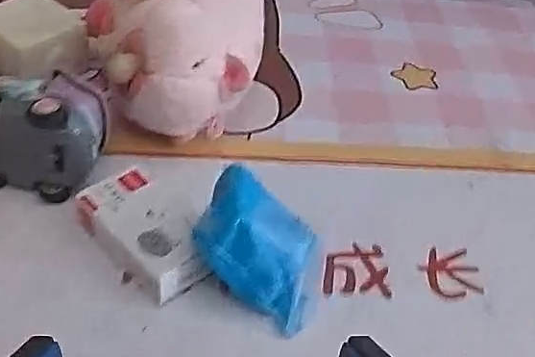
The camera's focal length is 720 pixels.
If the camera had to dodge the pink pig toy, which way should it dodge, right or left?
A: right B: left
A: right
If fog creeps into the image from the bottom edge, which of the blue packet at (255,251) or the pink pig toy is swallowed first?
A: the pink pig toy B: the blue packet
B: the blue packet
